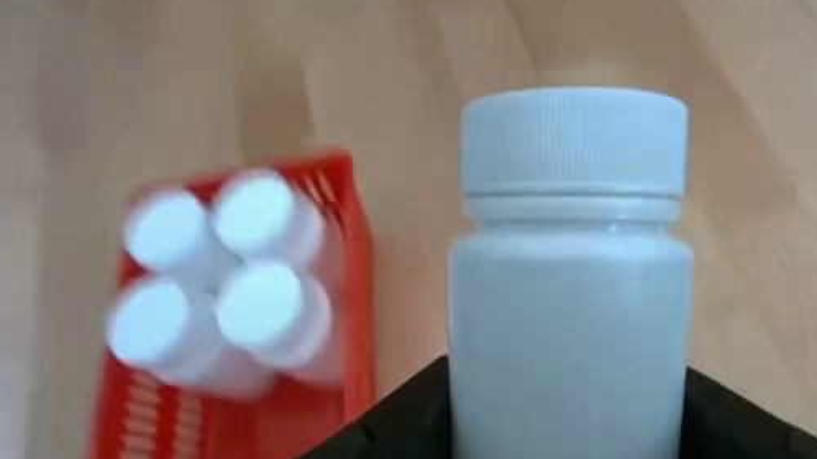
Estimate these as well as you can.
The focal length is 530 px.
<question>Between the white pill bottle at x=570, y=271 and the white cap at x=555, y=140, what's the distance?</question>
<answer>1.8 centimetres</answer>
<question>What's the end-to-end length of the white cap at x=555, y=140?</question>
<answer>3.4 centimetres</answer>
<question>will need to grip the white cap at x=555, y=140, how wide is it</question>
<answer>1.4 centimetres</answer>
